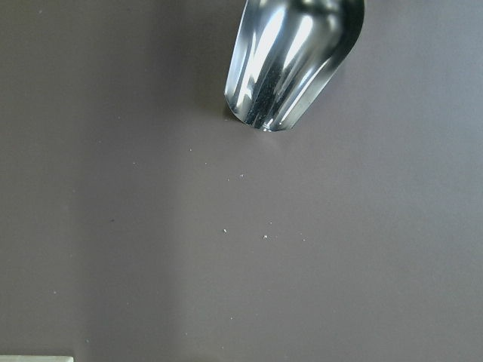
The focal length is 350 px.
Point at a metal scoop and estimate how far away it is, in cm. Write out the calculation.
Location: (292, 44)
Endpoints: (235, 47), (336, 70)
Span in pixels = √((336 - 235)² + (70 - 47)²) = 104 px
Actual span ≈ 8.9 cm
Distance = focal length × actual span / span in pixels = 350 × 8.9 / 104 = 30.0 cm
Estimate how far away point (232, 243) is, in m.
0.34
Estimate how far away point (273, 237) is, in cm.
34.2
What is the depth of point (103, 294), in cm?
33.9
